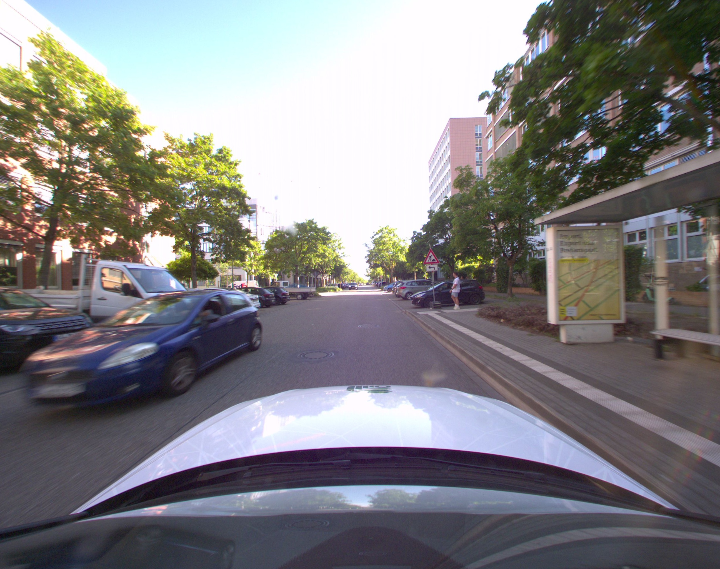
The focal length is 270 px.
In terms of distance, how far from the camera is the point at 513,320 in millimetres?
7525

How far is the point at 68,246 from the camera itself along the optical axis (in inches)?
646

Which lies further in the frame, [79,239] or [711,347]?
[79,239]

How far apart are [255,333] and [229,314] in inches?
59.6

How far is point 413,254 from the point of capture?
2641 cm

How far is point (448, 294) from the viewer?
14401 mm

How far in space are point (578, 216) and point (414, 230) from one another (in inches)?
985

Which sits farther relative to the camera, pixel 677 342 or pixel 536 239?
pixel 536 239

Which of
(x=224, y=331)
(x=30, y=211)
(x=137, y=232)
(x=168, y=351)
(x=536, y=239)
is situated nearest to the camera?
(x=168, y=351)

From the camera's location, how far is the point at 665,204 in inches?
167

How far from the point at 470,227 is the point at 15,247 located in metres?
26.0

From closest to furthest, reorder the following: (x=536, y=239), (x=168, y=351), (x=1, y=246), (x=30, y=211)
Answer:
(x=168, y=351), (x=1, y=246), (x=30, y=211), (x=536, y=239)

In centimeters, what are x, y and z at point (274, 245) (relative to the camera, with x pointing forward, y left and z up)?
(3159, 1067, 434)

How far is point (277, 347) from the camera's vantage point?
6447 mm

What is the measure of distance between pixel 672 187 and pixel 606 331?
3636 millimetres

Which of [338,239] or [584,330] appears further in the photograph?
[338,239]

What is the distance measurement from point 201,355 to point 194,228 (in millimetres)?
20430

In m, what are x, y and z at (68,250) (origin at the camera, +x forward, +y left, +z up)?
(16.35, 18.02, 1.93)

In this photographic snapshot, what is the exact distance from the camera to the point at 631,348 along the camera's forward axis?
183 inches

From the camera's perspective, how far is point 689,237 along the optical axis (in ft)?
47.6

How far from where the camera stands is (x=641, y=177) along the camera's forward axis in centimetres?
329

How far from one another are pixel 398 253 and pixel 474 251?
21311 mm

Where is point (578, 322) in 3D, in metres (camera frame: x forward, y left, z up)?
(5.26, -4.17, -0.77)
